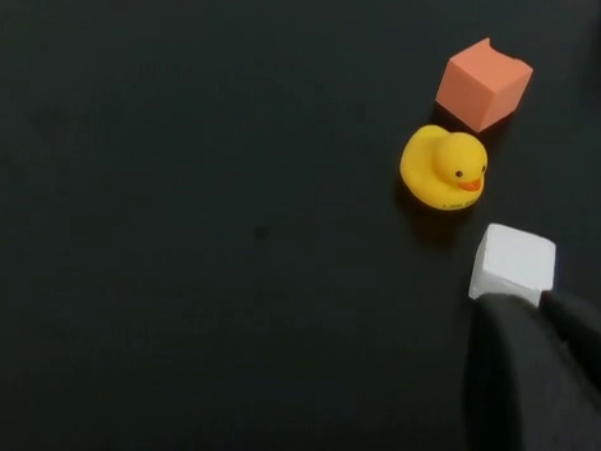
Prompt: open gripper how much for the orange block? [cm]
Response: 5.7 centimetres.

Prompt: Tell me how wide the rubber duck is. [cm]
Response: 5.1 centimetres.

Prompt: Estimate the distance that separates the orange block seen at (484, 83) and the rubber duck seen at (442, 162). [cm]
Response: 7.7 centimetres.

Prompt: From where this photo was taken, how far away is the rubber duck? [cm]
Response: 46.2 centimetres.

